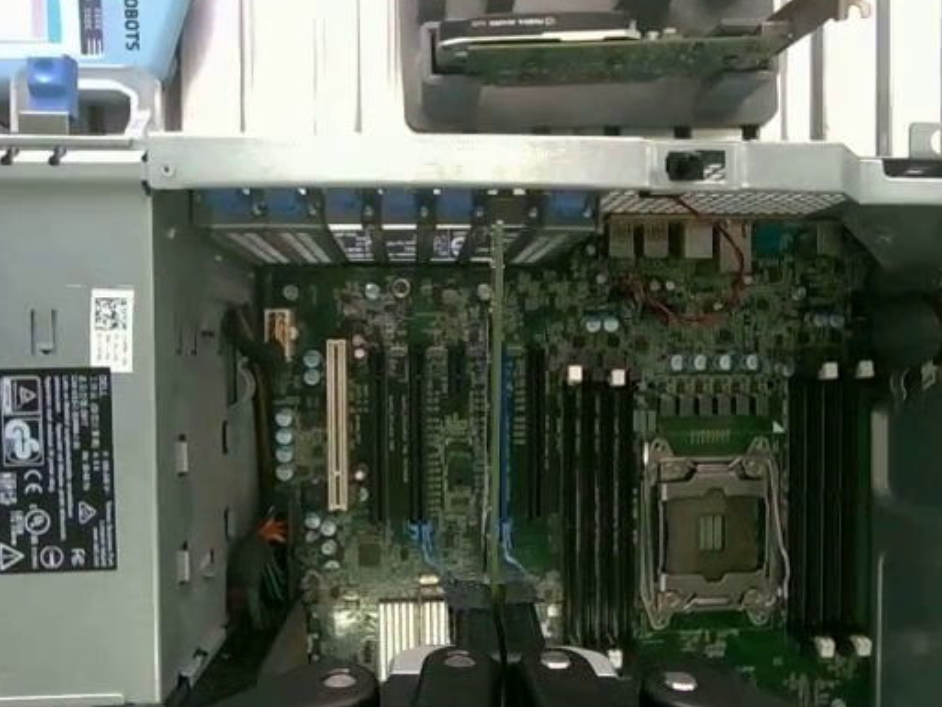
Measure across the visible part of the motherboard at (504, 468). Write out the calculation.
Real size ≈ 32.1 cm
Edge pixels: (269, 467), (868, 470)
Size in the image = sqrt((868 - 269)^2 + (470 - 467)^2) = 599 px
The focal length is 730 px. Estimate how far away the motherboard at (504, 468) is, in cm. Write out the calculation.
Depth = focal length * real size / size in the image = 730 * 32.1 / 599 = 39.1 cm
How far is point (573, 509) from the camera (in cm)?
38.2
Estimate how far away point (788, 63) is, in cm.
40.8
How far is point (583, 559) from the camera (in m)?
0.383
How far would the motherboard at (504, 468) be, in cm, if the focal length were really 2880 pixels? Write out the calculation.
Depth = focal length * real size / size in the image = 2880 * 32.1 / 599 = 154.3 cm
